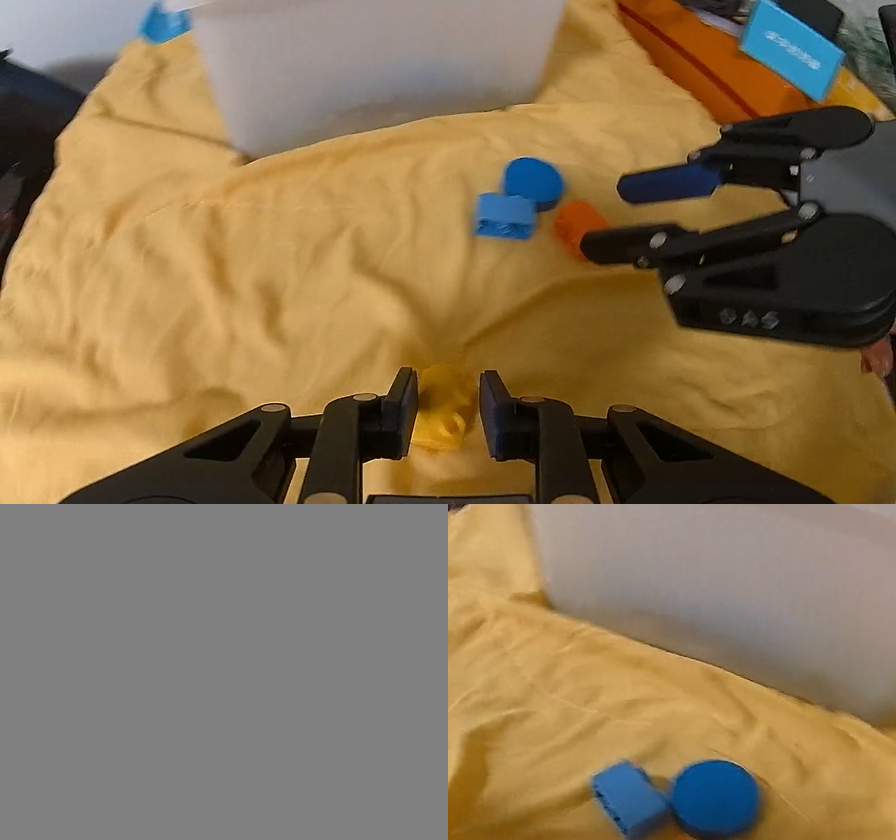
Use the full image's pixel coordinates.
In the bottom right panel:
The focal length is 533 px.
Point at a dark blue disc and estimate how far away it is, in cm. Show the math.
Location: (717, 799)
Edge pixels: (674, 815), (759, 785)
Span in the image = sqrt((759 - 674)**2 + (815 - 785)**2) = 90 px
Actual span ~ 3.9 cm
Depth = focal length * actual span / span in the image = 533 * 3.9 / 90 = 23.1 cm
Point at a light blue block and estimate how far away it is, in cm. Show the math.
Location: (630, 808)
Edge pixels: (609, 767), (654, 832)
Span in the image = sqrt((654 - 609)**2 + (832 - 767)**2) = 79 px
Actual span ~ 3.4 cm
Depth = focal length * actual span / span in the image = 533 * 3.4 / 79 = 22.9 cm
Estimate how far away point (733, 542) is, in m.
0.227
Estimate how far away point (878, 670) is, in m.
0.244
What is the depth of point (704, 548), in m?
0.237
